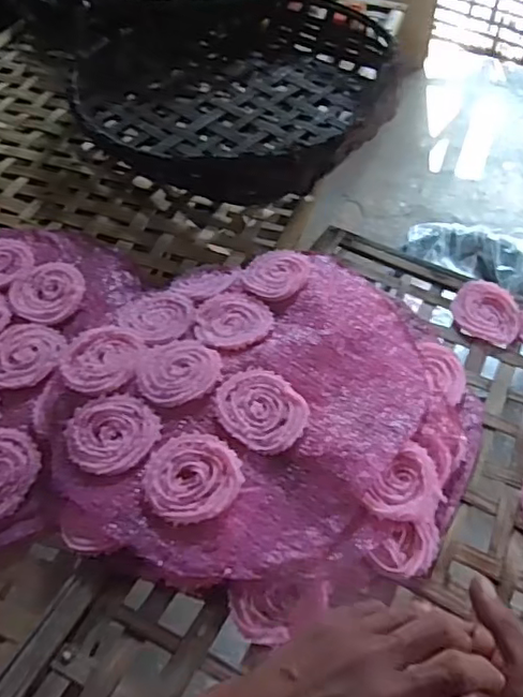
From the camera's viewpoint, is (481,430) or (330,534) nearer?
(330,534)

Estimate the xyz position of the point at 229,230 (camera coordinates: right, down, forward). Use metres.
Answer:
(-0.037, -0.145, 0.747)

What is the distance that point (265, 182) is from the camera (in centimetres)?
72.0

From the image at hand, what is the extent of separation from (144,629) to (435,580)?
0.748 ft

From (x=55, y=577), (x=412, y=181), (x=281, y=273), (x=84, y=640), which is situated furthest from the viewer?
(x=412, y=181)

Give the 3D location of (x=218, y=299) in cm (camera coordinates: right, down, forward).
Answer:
(-4.3, -5.1, 64.1)

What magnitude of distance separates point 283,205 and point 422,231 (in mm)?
911

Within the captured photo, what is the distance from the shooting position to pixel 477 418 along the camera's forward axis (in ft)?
1.942

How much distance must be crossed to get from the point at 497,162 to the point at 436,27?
698mm

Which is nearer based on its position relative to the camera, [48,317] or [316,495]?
[316,495]

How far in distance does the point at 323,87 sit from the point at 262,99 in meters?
0.095

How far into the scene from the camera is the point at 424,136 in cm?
205.3

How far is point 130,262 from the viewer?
0.709 metres

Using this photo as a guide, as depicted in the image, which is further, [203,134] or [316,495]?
[203,134]

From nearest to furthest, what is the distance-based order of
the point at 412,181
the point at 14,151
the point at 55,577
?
1. the point at 55,577
2. the point at 14,151
3. the point at 412,181

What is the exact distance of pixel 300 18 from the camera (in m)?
0.937

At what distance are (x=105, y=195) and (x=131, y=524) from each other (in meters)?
0.436

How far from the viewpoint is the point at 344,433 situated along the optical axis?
55.2 cm

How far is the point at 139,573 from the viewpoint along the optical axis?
51.0cm

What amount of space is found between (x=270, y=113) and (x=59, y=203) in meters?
0.311

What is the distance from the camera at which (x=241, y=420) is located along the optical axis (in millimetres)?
550

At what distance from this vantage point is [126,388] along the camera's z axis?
57.7 centimetres

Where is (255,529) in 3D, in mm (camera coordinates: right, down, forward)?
(-3, 141, 510)
